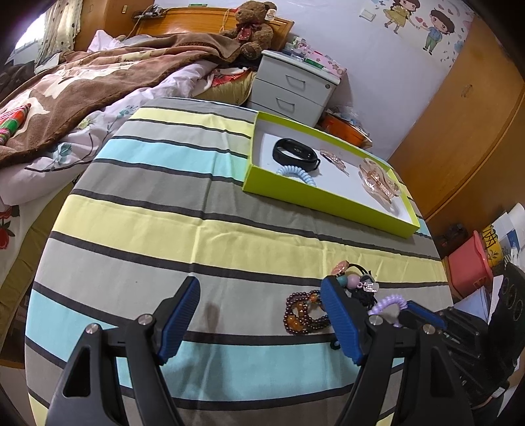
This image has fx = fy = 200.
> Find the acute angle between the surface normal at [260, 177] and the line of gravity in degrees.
88°.
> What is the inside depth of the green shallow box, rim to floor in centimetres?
3 centimetres.
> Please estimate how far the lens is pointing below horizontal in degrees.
48°.
